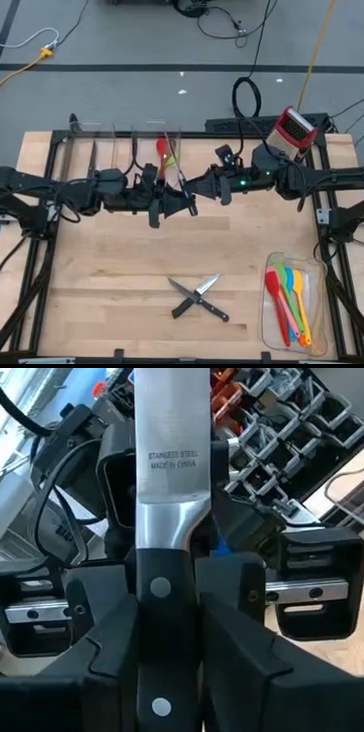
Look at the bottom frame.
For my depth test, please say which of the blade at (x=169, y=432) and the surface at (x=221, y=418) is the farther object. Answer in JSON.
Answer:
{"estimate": "surface at (x=221, y=418)"}
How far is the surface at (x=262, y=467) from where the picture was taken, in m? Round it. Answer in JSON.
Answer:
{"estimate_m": 2.1}
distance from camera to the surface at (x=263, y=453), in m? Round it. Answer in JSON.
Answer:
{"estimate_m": 2.1}
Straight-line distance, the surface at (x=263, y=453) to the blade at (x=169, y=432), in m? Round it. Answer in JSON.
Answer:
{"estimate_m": 2.1}
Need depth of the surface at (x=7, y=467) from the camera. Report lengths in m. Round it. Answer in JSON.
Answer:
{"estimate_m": 4.8}
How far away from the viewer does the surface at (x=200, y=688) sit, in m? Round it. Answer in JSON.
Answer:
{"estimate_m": 0.1}
